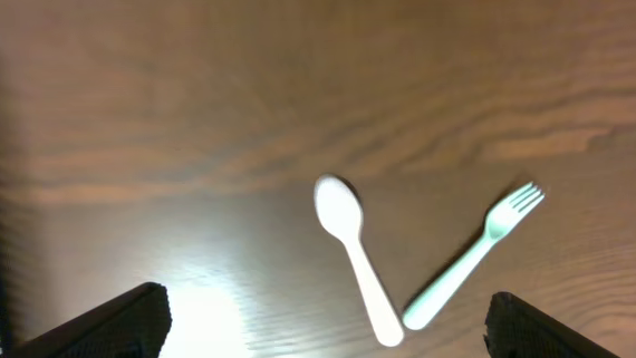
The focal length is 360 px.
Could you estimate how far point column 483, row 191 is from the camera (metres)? About 0.306 m.
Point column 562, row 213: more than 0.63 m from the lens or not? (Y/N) N.
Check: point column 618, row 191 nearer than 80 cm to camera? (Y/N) Y.
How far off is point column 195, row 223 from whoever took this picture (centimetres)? About 29.5 cm.
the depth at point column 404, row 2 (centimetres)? About 28.2 cm.
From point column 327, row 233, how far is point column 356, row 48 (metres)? About 0.151 m.
